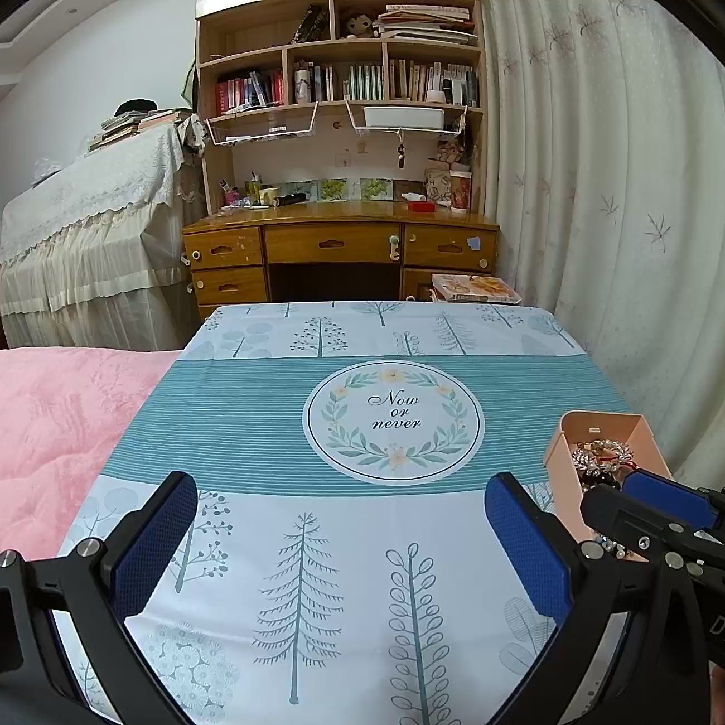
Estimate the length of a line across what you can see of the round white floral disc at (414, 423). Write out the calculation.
Real span ≈ 20.3 cm
Endpoints: (302, 419), (484, 427)
Apparent span = √((484 − 302)² + (427 − 419)²) = 182 px
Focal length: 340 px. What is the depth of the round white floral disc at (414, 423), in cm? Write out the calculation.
Depth = focal length × real span ÷ apparent span = 340 × 20.3 ÷ 182 = 37.9 cm
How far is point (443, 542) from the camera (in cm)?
24.7
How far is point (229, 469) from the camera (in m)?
0.32
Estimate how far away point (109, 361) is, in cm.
74.0
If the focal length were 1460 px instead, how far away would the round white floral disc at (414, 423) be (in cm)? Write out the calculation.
Depth = focal length × real span ÷ apparent span = 1460 × 20.3 ÷ 182 = 162.8 cm
